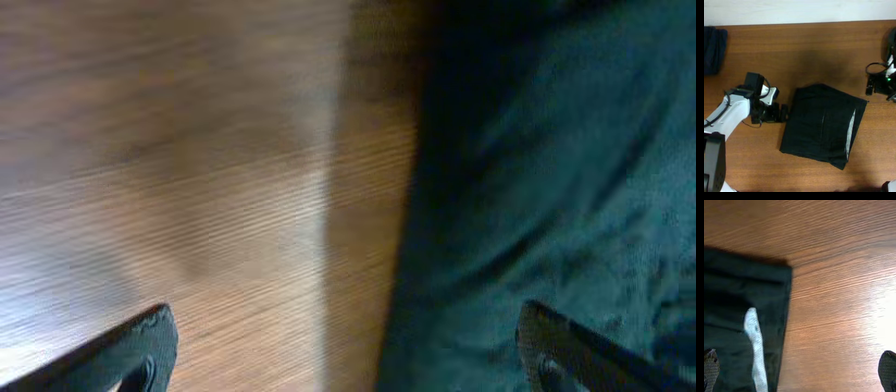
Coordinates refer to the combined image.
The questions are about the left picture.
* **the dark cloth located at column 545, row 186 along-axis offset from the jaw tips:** 8.9 centimeters.
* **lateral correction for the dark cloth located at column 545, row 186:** Right.
